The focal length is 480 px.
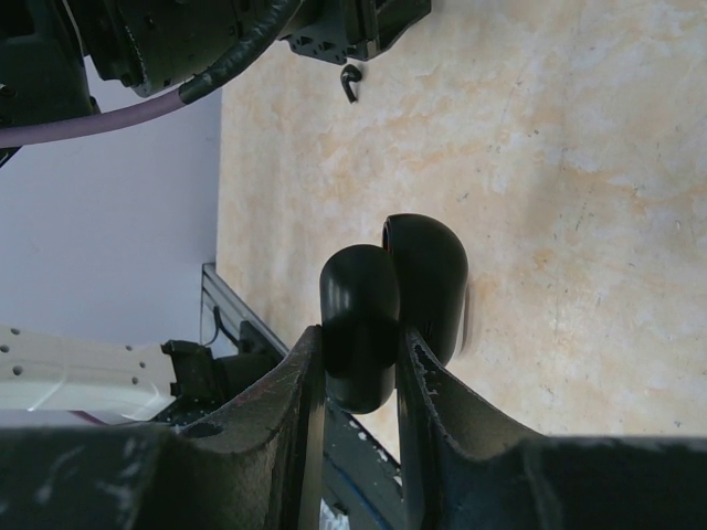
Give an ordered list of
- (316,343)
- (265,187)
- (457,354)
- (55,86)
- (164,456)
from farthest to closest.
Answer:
1. (265,187)
2. (457,354)
3. (55,86)
4. (316,343)
5. (164,456)

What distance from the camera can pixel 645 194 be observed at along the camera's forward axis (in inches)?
8.59

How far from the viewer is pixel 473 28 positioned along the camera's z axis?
0.989 feet

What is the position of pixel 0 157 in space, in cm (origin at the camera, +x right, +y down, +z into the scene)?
(-15.6, -4.8, 21.7)

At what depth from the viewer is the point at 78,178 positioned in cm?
70.2

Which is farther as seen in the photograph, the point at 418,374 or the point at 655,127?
the point at 655,127

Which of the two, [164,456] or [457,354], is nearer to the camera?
[164,456]

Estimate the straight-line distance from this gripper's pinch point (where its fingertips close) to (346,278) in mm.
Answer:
29

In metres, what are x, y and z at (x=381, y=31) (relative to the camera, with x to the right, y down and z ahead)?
(0.018, -0.146, 0.297)

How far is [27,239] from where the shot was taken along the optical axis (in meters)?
0.693

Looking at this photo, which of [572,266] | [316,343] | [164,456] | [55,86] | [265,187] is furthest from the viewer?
[265,187]

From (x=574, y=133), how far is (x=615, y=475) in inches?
9.93

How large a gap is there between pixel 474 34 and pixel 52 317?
0.729m

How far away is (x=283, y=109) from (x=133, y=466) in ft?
1.794

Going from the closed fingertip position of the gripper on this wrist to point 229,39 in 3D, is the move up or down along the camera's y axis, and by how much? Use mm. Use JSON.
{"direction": "up", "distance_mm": 126}

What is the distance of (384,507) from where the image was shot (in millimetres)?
414

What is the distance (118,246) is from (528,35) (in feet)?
2.247

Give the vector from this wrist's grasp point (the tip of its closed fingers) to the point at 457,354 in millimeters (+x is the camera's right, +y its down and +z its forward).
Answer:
(69, 41, 182)

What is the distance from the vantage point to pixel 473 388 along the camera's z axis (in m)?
0.321

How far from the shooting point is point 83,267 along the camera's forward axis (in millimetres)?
743

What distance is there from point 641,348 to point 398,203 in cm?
20.7

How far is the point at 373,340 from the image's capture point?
0.131 meters

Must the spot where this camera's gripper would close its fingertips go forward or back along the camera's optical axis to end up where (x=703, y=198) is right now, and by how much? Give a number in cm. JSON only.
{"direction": "forward", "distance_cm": 4.9}

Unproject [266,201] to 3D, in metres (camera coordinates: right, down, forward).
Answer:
(-0.106, -0.078, 0.597)

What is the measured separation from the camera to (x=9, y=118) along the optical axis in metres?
0.199

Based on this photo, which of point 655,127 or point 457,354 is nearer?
point 655,127

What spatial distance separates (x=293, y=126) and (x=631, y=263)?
1.280 feet
